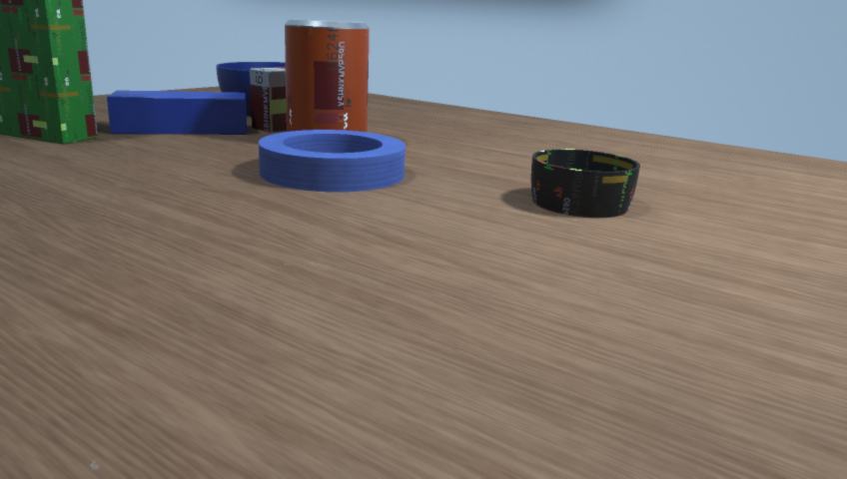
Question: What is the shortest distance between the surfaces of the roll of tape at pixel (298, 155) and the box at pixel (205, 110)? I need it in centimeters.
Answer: approximately 12 cm

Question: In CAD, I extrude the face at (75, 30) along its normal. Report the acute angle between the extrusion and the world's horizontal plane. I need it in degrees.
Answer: approximately 0 deg

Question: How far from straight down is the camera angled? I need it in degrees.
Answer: approximately 71 deg

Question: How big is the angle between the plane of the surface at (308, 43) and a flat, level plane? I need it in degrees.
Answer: approximately 90 deg

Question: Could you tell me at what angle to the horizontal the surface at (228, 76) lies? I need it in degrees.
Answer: approximately 87 deg

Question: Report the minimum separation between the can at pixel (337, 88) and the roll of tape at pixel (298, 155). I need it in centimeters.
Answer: approximately 2 cm

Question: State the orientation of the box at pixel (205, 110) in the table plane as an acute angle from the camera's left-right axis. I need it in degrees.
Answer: approximately 14 deg

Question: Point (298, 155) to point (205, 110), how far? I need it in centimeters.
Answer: approximately 22 cm

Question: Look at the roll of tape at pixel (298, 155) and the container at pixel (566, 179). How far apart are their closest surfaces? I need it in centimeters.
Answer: approximately 10 cm

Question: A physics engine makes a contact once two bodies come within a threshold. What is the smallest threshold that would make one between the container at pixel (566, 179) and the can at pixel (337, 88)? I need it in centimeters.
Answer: approximately 19 cm

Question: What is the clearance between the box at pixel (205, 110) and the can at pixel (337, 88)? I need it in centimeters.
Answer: approximately 5 cm

